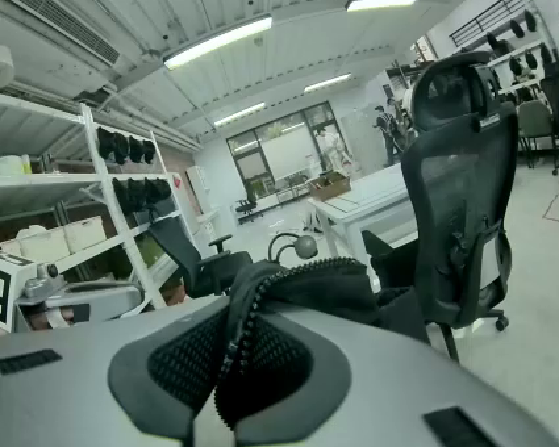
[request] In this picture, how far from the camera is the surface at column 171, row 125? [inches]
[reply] 139.1 in
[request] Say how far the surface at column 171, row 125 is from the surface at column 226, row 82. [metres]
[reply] 1.585 m
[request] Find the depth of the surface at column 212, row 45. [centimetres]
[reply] 144.8 cm
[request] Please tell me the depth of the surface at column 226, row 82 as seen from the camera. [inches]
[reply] 117.4 in
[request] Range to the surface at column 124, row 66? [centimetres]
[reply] 143.1 cm
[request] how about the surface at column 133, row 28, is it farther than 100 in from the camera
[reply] no
